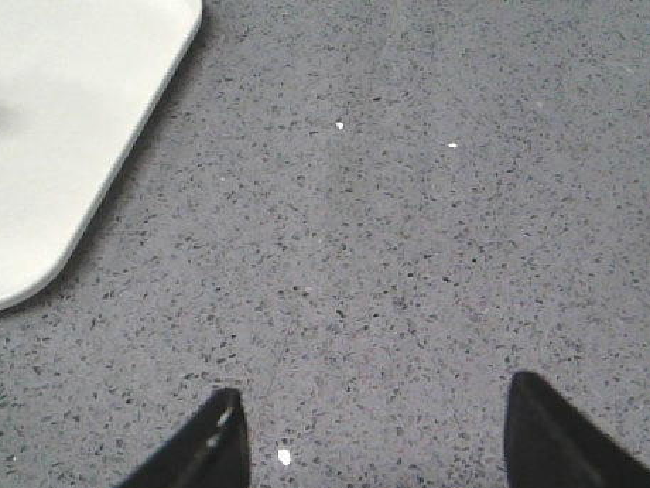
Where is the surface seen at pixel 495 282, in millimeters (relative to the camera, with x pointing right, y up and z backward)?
(73, -16, -294)

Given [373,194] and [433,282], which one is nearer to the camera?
[433,282]

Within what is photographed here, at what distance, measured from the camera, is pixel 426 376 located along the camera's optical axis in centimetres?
26.9

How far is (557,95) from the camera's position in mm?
361

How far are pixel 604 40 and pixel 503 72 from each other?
0.227ft

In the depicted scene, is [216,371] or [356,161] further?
[356,161]

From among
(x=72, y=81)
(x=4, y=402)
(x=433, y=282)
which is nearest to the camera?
(x=4, y=402)

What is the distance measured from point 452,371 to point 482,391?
0.01 meters

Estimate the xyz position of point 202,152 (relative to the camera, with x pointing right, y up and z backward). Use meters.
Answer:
(-0.057, 0.043, -0.330)

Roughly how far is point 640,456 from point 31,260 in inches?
9.82

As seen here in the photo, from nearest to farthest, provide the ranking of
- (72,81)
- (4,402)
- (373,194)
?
(4,402) → (373,194) → (72,81)

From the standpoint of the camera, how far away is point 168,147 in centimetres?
33.1

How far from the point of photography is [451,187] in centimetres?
32.4

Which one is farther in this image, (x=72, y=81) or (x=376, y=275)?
(x=72, y=81)

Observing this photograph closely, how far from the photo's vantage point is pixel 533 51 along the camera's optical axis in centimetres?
38.0

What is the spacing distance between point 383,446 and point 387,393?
0.066ft

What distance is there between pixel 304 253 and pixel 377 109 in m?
0.10

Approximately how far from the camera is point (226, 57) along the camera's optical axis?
14.50 inches

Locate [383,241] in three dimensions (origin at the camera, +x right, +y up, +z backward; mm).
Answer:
(26, 1, -305)

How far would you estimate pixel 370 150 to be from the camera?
33.5 cm

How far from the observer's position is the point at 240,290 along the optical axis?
0.947ft

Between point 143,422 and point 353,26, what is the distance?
240 millimetres

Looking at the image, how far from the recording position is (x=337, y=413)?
26.0 centimetres
